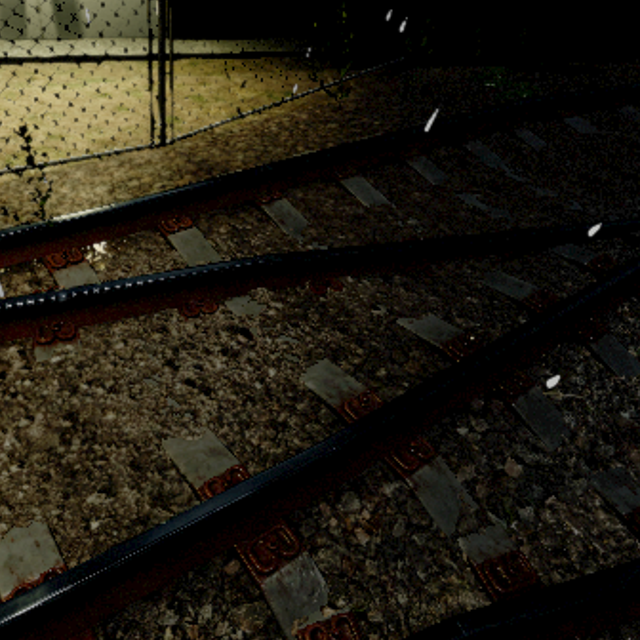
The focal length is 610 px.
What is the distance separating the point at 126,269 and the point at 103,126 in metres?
2.56

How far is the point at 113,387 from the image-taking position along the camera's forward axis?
293 cm

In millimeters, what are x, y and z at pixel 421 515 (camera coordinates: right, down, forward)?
(403, 777, 2664)

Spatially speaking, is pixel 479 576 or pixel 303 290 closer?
pixel 479 576

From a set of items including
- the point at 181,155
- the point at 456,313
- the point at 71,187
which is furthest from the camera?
the point at 181,155

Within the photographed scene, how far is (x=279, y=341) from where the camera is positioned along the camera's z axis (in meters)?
3.29

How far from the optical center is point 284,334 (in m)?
3.35

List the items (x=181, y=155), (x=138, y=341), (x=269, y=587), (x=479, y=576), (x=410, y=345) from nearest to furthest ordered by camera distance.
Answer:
(x=269, y=587) → (x=479, y=576) → (x=138, y=341) → (x=410, y=345) → (x=181, y=155)

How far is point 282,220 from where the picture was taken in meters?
4.14

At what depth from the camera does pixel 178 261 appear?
3.69 metres

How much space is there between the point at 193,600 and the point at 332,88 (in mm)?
5970

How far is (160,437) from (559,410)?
76.4 inches

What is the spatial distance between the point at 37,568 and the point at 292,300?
1859 millimetres

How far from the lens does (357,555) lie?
2491mm

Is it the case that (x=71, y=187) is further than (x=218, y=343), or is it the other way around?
(x=71, y=187)

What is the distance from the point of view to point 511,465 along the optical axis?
2.91 m

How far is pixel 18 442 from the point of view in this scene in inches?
103

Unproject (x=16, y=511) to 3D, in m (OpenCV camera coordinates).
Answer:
(-1.19, 0.73, 2.41)

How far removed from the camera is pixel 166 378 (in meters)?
3.00

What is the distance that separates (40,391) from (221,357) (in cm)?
87

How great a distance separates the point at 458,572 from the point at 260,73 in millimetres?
6099

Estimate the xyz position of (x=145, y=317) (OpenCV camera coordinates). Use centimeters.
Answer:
(-96, -3, 330)

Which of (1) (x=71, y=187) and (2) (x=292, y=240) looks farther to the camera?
(1) (x=71, y=187)
